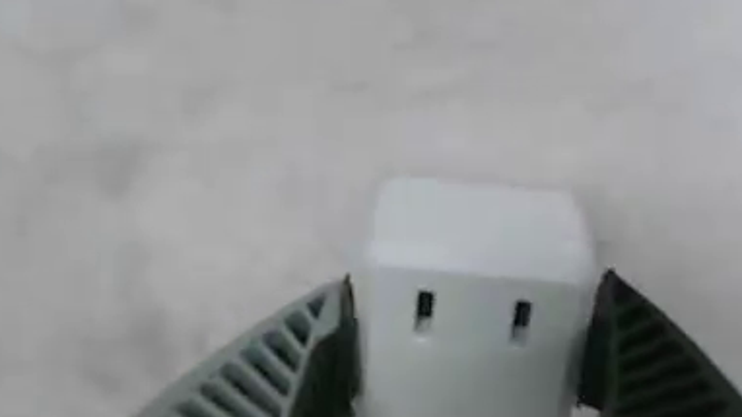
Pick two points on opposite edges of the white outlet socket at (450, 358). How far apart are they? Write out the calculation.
Physical size ≈ 2.7 cm
Edges: (362, 350), (576, 370)
Size in the image = √((576 − 362)² + (370 − 350)²) = 215 px
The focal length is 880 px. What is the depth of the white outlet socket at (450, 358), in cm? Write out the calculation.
Distance = focal length × physical size / size in the image = 880 × 2.7 / 215 = 11.1 cm
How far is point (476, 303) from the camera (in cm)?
10.7
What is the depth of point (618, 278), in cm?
11.9
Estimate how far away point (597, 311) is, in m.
0.113
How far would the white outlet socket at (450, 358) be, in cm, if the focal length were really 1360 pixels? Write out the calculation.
Distance = focal length × physical size / size in the image = 1360 × 2.7 / 215 = 17.1 cm
